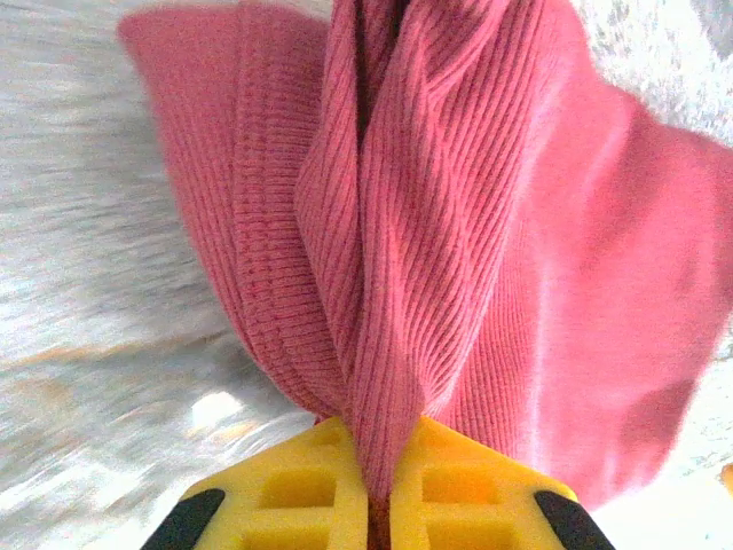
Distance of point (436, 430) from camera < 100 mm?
Yes
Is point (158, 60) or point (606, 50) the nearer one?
Point (158, 60)
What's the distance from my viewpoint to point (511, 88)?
Approximately 86 mm
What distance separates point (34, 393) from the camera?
Approximately 120 mm
